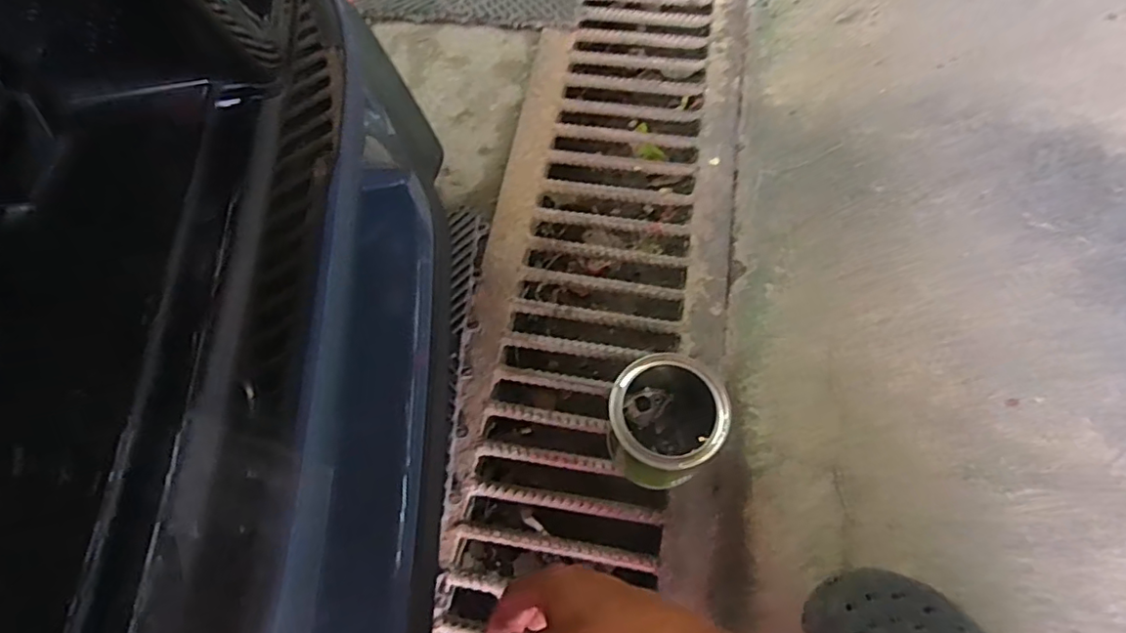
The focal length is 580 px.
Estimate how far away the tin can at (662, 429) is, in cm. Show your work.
Edges: (668, 352), (668, 489)
Actual span ≈ 13.9 cm
Span in the image = 489 - 352 = 137 px
Depth = focal length · actual span / span in the image = 580 · 13.9 / 137 = 58.8 cm
